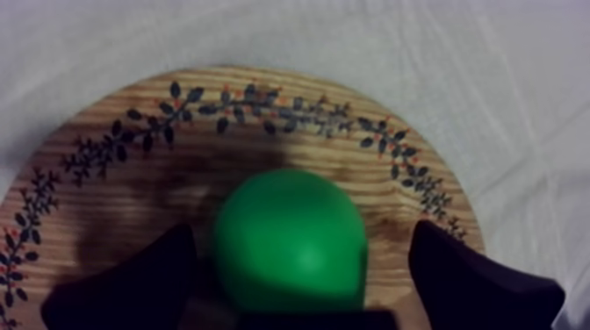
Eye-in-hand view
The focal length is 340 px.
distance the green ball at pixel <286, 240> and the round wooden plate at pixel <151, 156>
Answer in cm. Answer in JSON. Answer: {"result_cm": 8.3}
